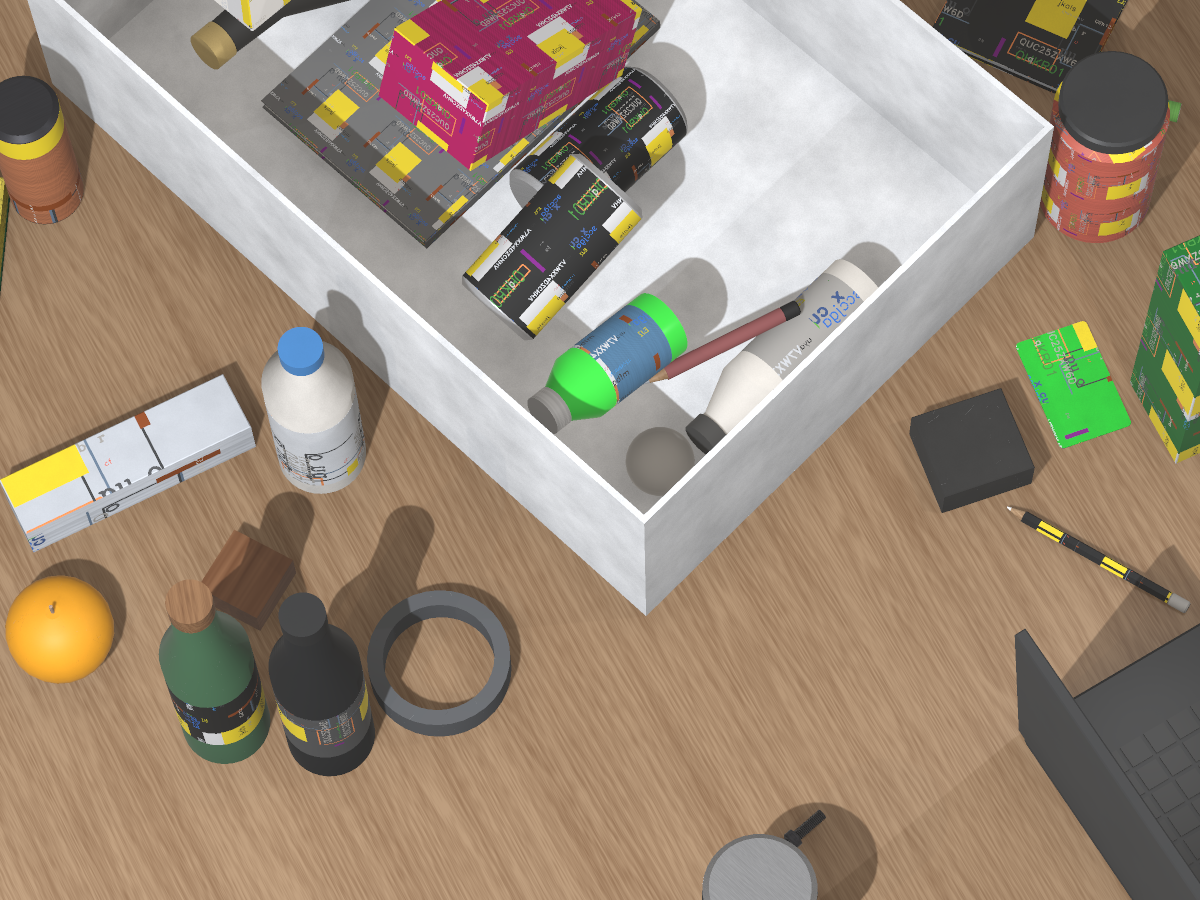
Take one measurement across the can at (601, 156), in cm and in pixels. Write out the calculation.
Real size ≈ 6.5 cm
Edges: (567, 119), (629, 186)
Size in pixels = √((629 − 567)² + (186 − 119)²) = 91 px
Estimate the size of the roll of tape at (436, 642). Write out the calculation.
Real size ≈ 10.2 cm
Edges: (431, 591), (447, 735)
Size in pixels = √((447 − 431)² + (735 − 591)²) = 145 px
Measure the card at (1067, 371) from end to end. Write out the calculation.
Real size ≈ 8.4 cm
Edges: (1050, 332), (1096, 436)
Size in pixels = √((1096 − 1050)² + (436 − 332)²) = 114 px
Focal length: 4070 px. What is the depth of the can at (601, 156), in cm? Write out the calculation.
Depth = focal length × real size ÷ size in pixels = 4070 × 6.5 ÷ 91 = 290.7 cm
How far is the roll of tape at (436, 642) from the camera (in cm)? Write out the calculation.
Depth = focal length × real size ÷ size in pixels = 4070 × 10.2 ÷ 145 = 286.3 cm
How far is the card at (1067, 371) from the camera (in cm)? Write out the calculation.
Depth = focal length × real size ÷ size in pixels = 4070 × 8.4 ÷ 114 = 299.9 cm
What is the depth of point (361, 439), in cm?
281.3
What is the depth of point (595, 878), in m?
2.725
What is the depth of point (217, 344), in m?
2.884
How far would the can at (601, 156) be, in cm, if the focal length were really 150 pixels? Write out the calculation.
Depth = focal length × real size ÷ size in pixels = 150 × 6.5 ÷ 91 = 10.7 cm
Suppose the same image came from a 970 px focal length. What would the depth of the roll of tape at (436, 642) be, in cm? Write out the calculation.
Depth = focal length × real size ÷ size in pixels = 970 × 10.2 ÷ 145 = 68.2 cm
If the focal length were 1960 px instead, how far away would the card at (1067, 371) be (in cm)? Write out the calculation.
Depth = focal length × real size ÷ size in pixels = 1960 × 8.4 ÷ 114 = 144.4 cm
